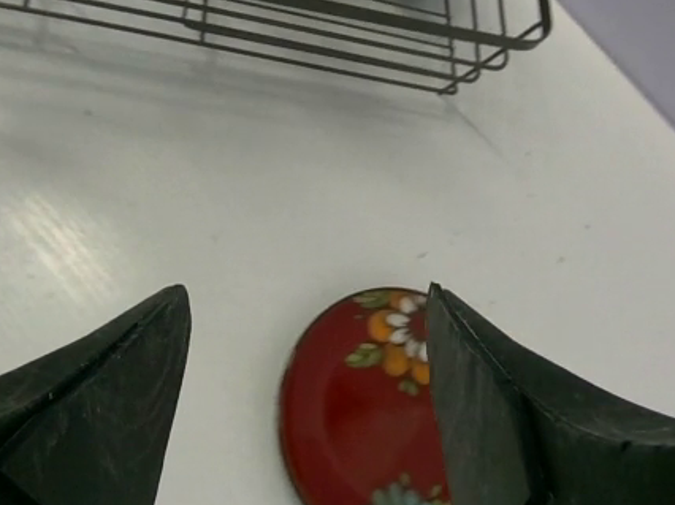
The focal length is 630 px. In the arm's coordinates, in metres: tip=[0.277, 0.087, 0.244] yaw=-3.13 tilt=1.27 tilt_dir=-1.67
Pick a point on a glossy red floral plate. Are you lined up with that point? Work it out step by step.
Glossy red floral plate: pixel (371, 426)
Where the gripper would land if lowered vertically: (187, 398)
Error right in the image ≈ 0.113 m
Error up in the image ≈ -0.013 m
Image right, in the arm's axes = (cos(yaw), sin(yaw)) = (cos(-3.13), sin(-3.13)) = (-1.000, -0.012)
Image up, in the arm's axes = (-sin(yaw), cos(yaw)) = (0.012, -1.000)
Move = error right × image right + error up × image up = 0.113 × (-1.000, -0.012) + (-0.013) × (0.012, -1.000) = (-0.113, 0.012) m
Goal = tip + move = (0.277, 0.087) + (-0.113, 0.012) = (0.164, 0.099) m
Distance to move = √((-0.113)² + 0.012²) = 0.114 m
Lined up (within 0.02 m)? 0.114 ≥ 0.02, so no
